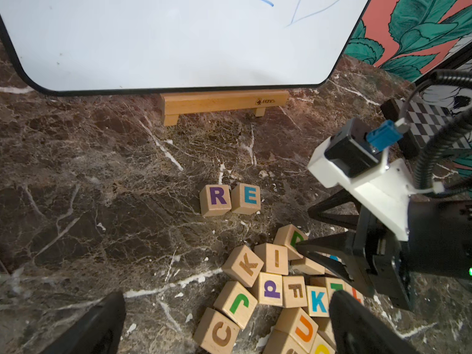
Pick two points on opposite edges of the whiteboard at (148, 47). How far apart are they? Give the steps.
Real span ≈ 41.0 cm
Opposite edges: (5, 47), (344, 47)
Apparent span = 344 - 5 = 339 px
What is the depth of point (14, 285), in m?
0.179
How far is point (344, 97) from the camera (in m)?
0.487
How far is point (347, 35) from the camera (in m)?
0.321
